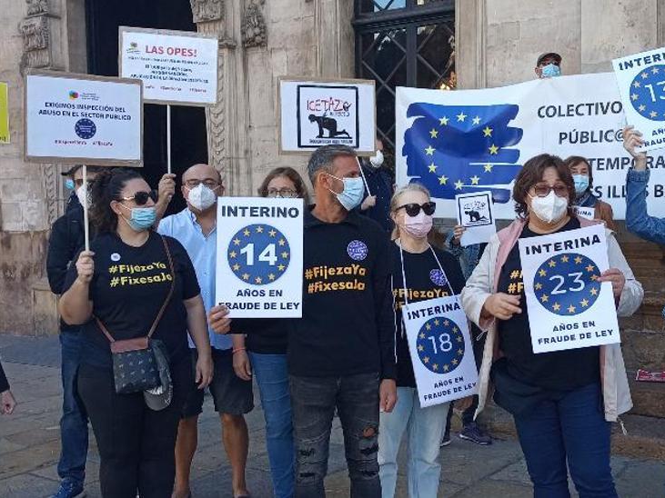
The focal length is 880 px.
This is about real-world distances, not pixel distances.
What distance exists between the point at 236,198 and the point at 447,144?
3404 mm

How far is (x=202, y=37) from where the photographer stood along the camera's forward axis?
6775mm

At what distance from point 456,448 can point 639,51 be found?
13.1 ft

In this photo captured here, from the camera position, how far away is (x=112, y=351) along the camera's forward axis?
406 cm

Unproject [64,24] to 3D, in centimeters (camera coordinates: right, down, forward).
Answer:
(-369, -312, 1253)

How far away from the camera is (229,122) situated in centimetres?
1058

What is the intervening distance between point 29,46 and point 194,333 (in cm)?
935

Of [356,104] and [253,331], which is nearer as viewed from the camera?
[253,331]

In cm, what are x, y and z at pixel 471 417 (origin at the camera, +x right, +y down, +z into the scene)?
(102, 124, 639)

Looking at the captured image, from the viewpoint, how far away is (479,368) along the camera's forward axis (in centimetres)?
428

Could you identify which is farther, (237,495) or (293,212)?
(237,495)

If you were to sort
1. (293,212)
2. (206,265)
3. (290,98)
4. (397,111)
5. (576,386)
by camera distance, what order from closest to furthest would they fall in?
1. (576,386)
2. (293,212)
3. (206,265)
4. (290,98)
5. (397,111)

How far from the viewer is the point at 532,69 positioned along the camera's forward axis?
8.36m

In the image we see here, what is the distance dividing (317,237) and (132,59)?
3084mm

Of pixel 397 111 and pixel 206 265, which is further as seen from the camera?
pixel 397 111

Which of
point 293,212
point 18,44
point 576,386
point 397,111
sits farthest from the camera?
point 18,44

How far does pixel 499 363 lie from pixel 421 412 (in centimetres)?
67

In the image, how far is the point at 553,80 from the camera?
6.99m

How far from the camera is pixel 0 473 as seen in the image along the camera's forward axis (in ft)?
20.5

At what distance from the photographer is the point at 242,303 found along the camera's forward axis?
4.35 metres

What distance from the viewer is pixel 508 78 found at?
8.57 meters

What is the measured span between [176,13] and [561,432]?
10822 mm

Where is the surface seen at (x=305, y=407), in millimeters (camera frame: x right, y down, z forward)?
(-126, 745, 4154)
